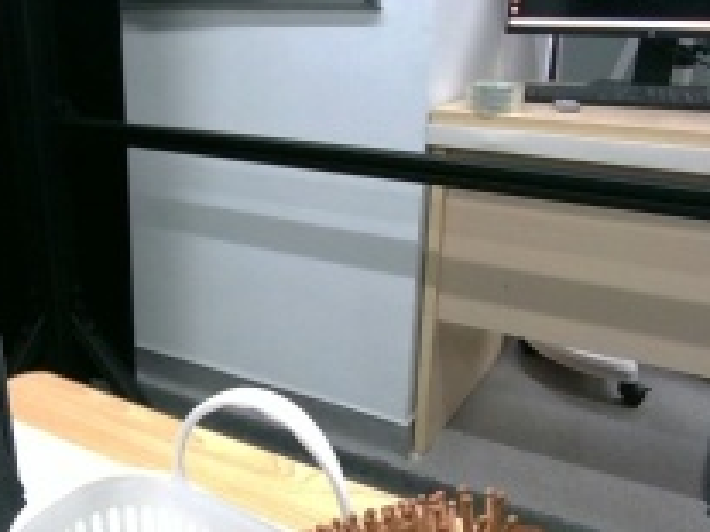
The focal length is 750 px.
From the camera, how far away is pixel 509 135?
1298 mm

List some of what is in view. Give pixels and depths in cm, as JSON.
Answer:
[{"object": "keyboard", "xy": [663, 94], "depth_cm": 151.4}, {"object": "tape roll", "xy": [492, 94], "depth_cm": 135.9}]

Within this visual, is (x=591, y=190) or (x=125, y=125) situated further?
(x=125, y=125)

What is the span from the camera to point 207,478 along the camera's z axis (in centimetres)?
52.1

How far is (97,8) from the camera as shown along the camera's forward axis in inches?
54.79

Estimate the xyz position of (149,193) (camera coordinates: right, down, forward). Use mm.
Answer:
(-490, -170, 1747)

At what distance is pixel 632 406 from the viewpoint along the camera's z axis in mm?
1860

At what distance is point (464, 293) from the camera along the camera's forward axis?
4.911ft

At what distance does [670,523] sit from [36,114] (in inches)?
56.95

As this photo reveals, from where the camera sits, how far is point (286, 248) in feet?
5.32

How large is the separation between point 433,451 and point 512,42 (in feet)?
3.11

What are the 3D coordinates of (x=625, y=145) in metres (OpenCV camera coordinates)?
(0.416, -0.184, 1.208)

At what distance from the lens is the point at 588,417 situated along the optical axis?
1.81 metres

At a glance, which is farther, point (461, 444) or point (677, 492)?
point (461, 444)

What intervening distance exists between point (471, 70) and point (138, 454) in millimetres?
1216

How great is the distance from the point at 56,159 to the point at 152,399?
0.66 metres

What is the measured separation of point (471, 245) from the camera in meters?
1.46
